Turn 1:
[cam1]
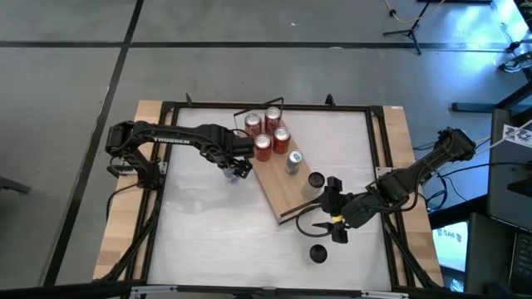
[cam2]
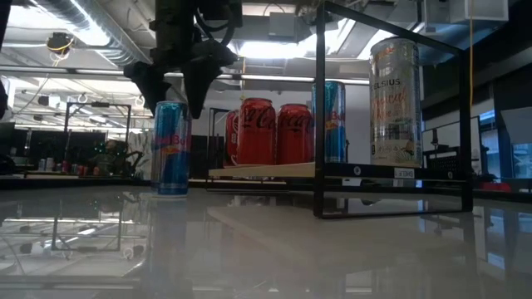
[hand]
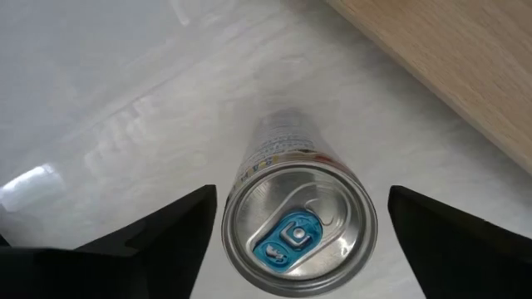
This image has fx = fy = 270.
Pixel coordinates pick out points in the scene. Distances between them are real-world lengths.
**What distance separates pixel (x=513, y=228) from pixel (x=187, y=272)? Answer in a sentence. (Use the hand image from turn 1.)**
It comes to 29.6 centimetres.

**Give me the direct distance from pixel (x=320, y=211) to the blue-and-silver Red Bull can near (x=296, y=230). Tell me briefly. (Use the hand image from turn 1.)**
Best guess: 1.1 centimetres.

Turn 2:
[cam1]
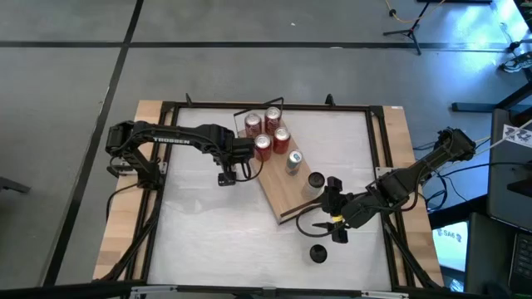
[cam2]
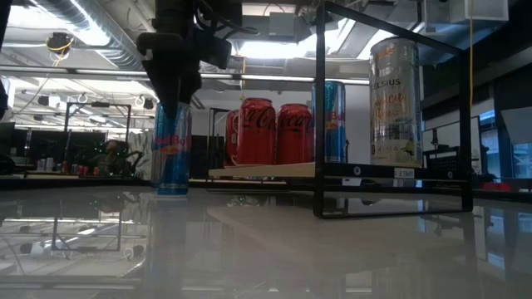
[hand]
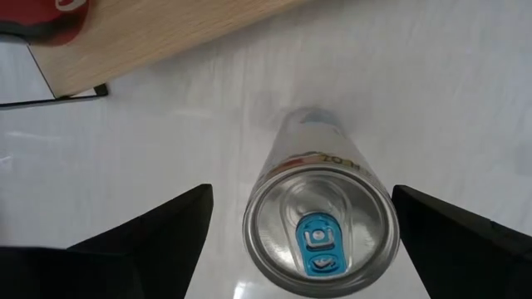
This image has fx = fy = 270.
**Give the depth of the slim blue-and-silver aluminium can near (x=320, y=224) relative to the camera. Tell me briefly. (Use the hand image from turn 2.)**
9.1 centimetres.

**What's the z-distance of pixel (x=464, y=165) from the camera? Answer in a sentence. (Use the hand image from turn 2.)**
It's roughly 21.1 centimetres from the lens.

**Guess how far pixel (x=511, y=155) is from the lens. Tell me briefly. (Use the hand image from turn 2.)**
20.4 centimetres from the camera.

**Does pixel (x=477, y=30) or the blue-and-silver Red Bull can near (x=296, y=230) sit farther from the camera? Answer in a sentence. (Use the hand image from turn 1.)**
My answer is pixel (x=477, y=30).

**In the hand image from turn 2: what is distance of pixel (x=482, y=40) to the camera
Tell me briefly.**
About 18.6 centimetres from the camera.

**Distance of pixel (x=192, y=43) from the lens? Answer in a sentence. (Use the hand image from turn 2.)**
Pixel (x=192, y=43) sits about 16.1 centimetres away.

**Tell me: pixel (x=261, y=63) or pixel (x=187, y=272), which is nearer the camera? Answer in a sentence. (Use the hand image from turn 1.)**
That's pixel (x=187, y=272).

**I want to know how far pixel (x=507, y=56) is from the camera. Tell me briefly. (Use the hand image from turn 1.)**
Approximately 15.7 centimetres.

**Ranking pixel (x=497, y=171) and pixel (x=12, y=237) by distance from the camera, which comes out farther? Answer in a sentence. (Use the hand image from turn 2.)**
Pixel (x=12, y=237) is farther.

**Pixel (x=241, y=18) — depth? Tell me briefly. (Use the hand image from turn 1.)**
Around 19.8 centimetres.

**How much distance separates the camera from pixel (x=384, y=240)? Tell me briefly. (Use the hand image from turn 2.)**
Roughly 9.3 centimetres.

